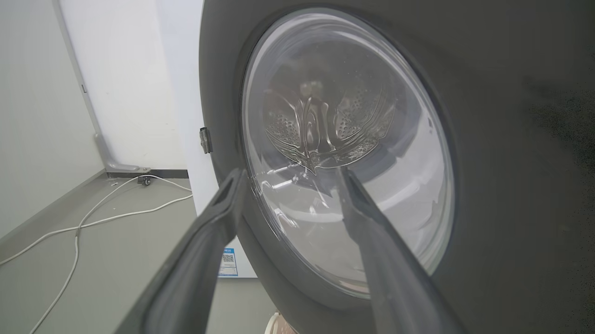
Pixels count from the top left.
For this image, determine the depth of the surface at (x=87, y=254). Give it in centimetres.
The depth is 72.6 cm.
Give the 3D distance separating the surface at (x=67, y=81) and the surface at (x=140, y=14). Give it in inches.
I get 16.3 in.
